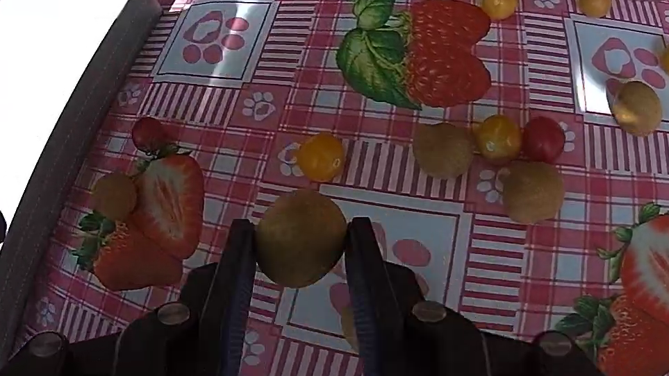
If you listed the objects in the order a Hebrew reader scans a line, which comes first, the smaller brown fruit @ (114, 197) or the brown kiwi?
The brown kiwi.
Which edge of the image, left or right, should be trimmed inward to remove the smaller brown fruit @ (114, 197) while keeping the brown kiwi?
Left.
